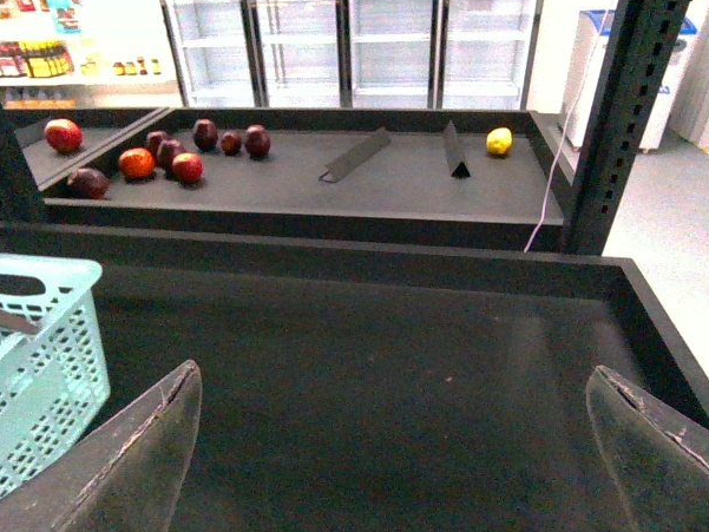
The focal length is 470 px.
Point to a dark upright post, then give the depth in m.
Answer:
(625,105), 0.633 m

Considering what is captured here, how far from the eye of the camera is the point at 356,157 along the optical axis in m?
1.299

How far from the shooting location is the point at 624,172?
685 millimetres

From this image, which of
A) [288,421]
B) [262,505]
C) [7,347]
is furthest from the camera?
[288,421]

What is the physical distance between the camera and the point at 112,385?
0.622 m

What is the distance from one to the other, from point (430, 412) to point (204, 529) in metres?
0.288

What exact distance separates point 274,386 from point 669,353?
1.665 ft

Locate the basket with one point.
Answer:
[37,363]

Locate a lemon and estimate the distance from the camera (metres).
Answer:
(499, 142), 1.301 metres

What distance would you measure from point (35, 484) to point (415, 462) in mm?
517

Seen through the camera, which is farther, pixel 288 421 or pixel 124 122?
pixel 124 122

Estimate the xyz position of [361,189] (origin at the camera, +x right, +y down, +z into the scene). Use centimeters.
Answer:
(1.7, -18.7, 115.2)

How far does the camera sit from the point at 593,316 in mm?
738

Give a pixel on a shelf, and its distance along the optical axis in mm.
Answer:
(333, 188), 1164 mm

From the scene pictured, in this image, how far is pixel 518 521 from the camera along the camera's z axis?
1.526ft

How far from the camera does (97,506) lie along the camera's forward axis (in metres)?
0.063

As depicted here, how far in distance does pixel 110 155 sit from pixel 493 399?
1.181m

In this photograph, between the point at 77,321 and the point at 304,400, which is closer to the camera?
the point at 77,321

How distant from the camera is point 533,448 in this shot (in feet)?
1.770

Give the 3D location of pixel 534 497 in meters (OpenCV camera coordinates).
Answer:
(0.190, 0.244, 0.487)

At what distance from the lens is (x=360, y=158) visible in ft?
4.288
